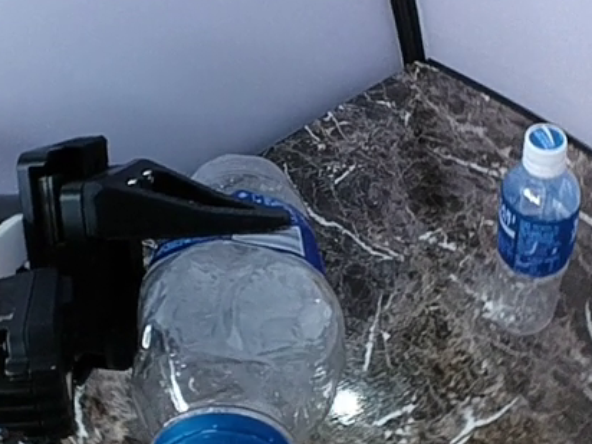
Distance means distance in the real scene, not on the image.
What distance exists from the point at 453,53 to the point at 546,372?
518 mm

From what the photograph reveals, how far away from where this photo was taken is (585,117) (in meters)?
0.551

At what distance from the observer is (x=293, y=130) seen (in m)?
0.788

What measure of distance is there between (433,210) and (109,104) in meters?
0.428

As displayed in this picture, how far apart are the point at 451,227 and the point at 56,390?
0.488 metres

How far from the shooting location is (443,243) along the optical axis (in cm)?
52.1

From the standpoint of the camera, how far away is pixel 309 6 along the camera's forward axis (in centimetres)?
68.0

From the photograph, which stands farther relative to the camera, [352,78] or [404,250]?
[352,78]

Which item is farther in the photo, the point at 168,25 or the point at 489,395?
the point at 168,25

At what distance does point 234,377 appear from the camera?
0.119 metres

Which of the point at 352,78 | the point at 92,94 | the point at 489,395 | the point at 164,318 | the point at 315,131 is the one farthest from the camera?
the point at 352,78

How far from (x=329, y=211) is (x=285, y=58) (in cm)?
26.0

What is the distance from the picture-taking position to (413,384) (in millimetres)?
426

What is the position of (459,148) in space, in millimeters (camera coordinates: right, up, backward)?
(211, 93, -608)

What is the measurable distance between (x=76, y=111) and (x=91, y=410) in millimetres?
375

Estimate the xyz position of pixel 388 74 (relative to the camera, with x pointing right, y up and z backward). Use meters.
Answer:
(0.166, 0.256, -0.828)

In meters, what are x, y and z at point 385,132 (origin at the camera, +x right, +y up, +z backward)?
(0.125, 0.122, -0.668)

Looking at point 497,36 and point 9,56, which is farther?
point 497,36

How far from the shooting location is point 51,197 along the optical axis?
0.545ft

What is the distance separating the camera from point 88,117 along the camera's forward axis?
0.597 metres

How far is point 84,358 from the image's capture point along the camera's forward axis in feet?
0.590

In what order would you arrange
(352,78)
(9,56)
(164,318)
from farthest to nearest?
(352,78), (9,56), (164,318)

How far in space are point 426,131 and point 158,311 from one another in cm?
57.0
